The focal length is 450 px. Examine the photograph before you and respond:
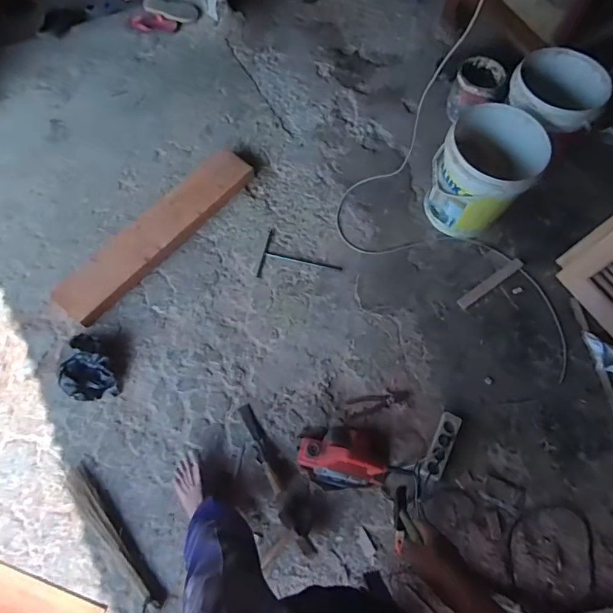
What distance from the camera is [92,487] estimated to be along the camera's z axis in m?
1.287

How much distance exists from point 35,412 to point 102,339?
0.282m

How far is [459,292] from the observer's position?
5.138 feet

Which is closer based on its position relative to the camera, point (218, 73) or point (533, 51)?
point (533, 51)

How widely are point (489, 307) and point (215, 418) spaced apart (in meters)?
0.988

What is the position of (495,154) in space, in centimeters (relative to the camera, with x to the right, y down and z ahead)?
(58.2, -47.0, 138.4)

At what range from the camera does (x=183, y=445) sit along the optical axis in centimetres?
135.9

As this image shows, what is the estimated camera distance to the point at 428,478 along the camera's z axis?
1.281 meters

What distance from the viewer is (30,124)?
178.5 centimetres

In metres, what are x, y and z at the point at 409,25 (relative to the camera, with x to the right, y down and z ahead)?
(0.473, -1.288, 2.060)

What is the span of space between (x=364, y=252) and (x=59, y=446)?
1155 millimetres

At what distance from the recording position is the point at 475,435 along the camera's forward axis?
1403mm

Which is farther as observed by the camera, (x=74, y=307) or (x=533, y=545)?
(x=74, y=307)

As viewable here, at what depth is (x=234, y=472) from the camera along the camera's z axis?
1348 mm

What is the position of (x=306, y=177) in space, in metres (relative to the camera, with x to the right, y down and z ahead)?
(0.001, -0.503, 1.747)

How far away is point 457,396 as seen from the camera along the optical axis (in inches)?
56.87

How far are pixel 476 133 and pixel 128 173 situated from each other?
1252mm

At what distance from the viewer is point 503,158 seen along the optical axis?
1.376 meters

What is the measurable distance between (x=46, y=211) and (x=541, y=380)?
5.947 feet

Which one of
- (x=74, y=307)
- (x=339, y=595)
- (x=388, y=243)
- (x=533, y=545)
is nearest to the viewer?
(x=339, y=595)

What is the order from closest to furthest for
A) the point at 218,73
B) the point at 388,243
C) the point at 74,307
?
the point at 74,307 → the point at 388,243 → the point at 218,73

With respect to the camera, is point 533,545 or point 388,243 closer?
point 533,545

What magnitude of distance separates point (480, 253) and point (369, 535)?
1.021 metres
